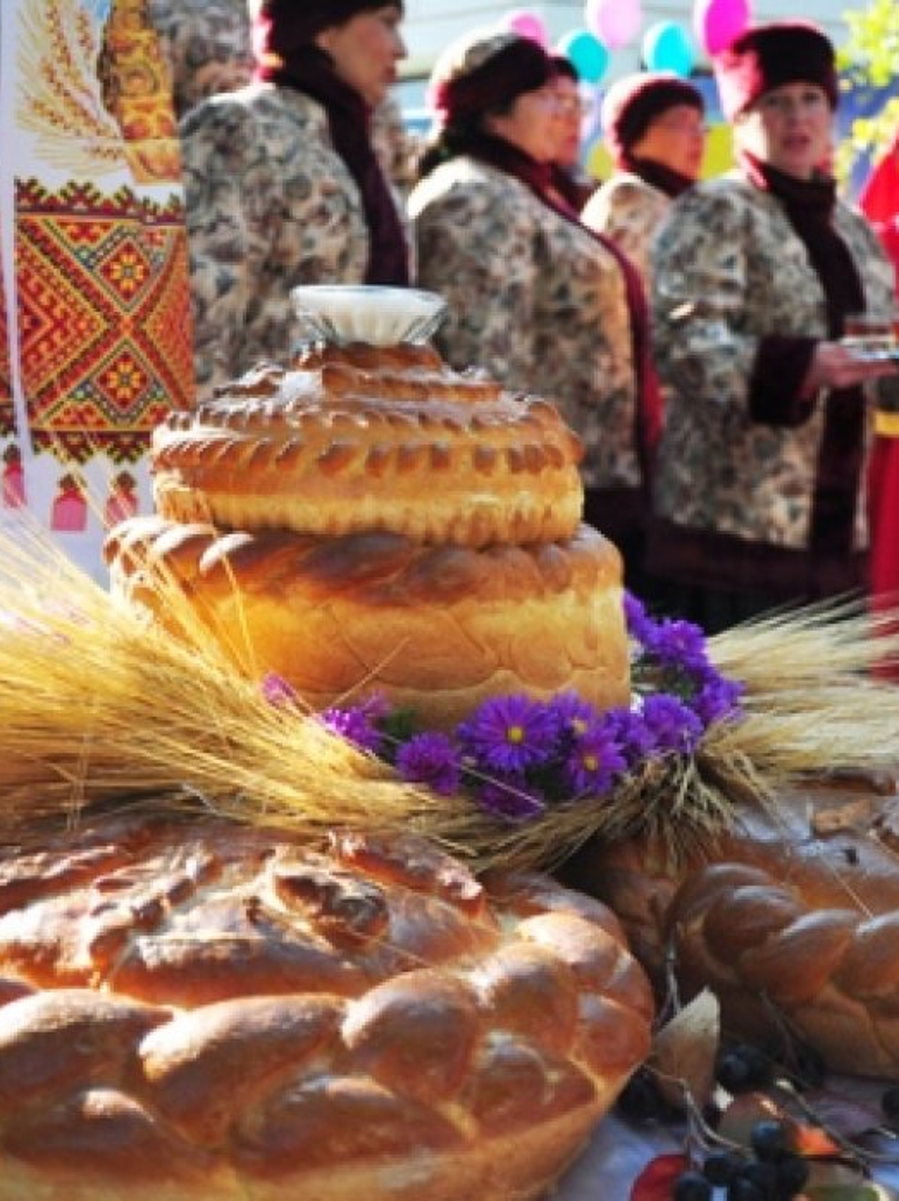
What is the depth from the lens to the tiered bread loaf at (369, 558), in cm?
130.3
